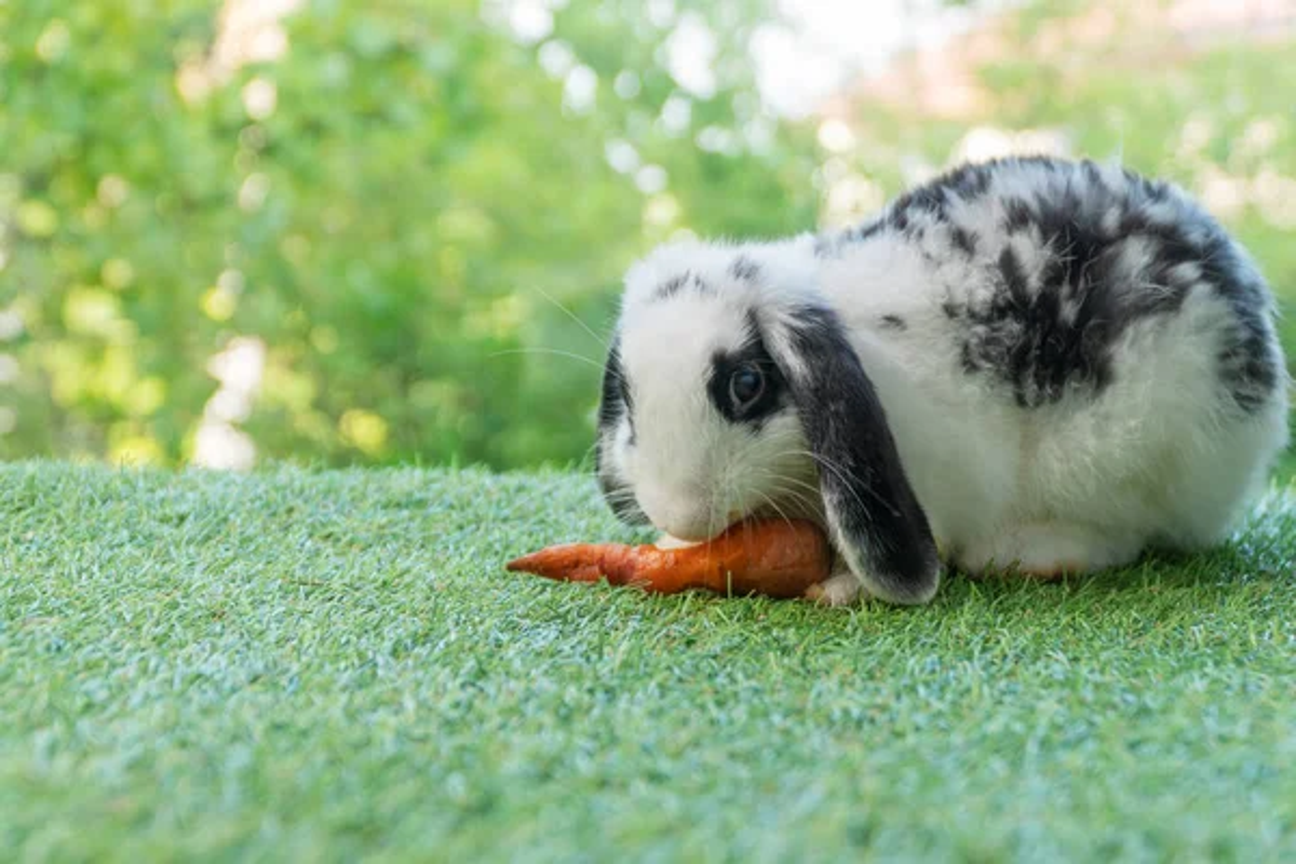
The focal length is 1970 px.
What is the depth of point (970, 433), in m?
0.735
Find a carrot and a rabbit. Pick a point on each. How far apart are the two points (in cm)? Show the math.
Carrot: pixel (700, 567), depth ≈ 71.6 cm
Rabbit: pixel (951, 379), depth ≈ 73.6 cm
Difference across the image ≈ 11.7 cm
Depth difference = 73.6 - 71.6 = 2.0 cm
Distance = √(difference across the image² + depth difference²) = √(11.7² + 2.0²) = 11.9 cm
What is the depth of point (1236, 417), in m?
0.751
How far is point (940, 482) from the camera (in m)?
0.733
